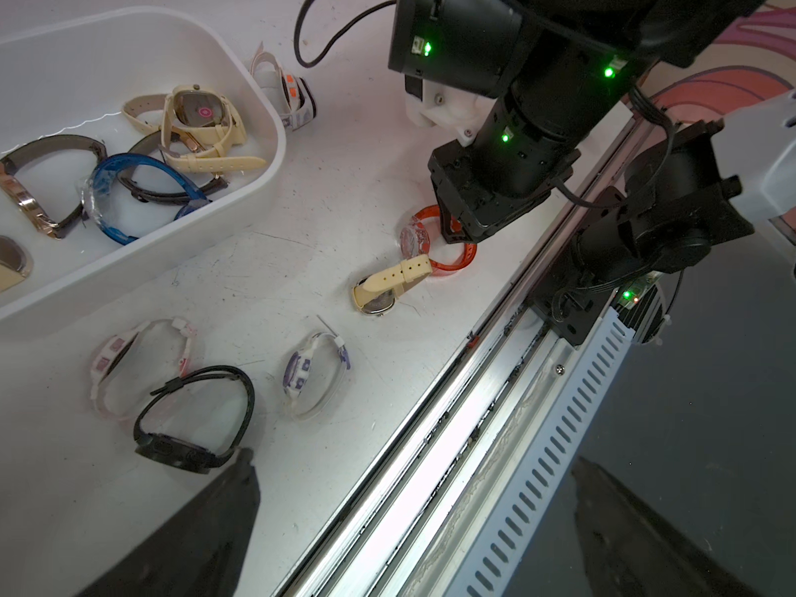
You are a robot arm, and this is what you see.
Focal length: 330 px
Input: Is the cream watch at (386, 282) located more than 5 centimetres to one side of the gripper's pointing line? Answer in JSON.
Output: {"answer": false}
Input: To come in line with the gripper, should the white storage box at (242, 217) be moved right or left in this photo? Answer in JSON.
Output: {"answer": "right"}
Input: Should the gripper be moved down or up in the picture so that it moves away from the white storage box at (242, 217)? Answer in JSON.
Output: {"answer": "down"}
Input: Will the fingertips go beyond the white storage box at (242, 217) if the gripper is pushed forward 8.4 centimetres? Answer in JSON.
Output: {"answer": false}
